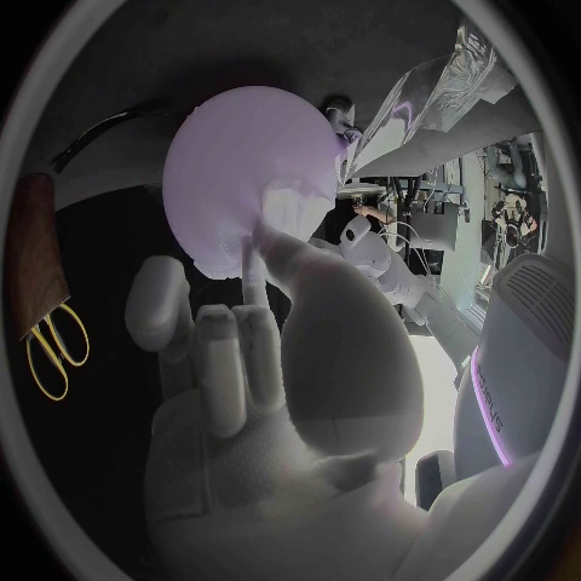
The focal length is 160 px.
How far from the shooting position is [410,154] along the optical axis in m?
0.264

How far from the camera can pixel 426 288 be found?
0.385m

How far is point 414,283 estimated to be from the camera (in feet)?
1.230

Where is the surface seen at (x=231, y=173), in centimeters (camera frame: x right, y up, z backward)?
(-4.3, 7.3, -11.1)

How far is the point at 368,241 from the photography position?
271 mm

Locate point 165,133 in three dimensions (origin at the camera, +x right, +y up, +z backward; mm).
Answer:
(-139, 143, -122)

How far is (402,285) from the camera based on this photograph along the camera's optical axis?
13.62 inches

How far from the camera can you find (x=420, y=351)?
1680mm

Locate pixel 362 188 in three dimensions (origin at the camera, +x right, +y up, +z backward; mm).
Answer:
(652, 702, -1213)

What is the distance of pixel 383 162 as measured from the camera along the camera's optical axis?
0.354 meters

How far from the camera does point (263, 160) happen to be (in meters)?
0.108

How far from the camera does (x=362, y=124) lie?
0.177 m
